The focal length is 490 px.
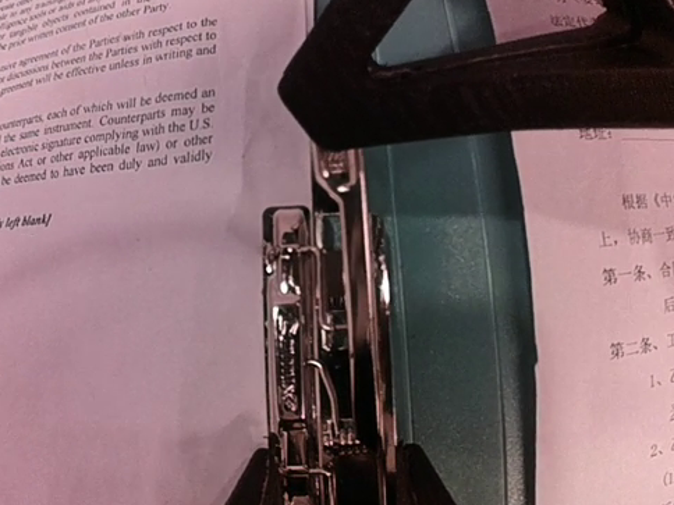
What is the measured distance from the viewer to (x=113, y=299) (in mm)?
107

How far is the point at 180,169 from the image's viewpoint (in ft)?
0.368

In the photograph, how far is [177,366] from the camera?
0.103 meters

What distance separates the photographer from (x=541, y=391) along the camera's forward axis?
9.9 cm

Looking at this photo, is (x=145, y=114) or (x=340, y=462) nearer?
(x=340, y=462)

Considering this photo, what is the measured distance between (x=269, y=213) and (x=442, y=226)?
38mm

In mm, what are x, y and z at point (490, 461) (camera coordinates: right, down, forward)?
(33, 46, 97)

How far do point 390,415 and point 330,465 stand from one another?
0.051 feet

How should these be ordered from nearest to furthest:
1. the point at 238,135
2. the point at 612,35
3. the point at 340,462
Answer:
1. the point at 612,35
2. the point at 340,462
3. the point at 238,135

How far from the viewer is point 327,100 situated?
0.076 meters

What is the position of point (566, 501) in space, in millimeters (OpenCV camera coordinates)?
(52, 57, 94)

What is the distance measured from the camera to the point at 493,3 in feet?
0.378

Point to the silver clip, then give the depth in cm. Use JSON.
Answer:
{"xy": [323, 348], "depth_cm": 9.6}

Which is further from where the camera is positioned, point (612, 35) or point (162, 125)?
point (162, 125)

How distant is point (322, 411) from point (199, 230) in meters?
0.048

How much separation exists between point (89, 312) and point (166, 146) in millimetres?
44

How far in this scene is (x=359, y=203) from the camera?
0.100m

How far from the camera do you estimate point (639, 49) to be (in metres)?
0.056
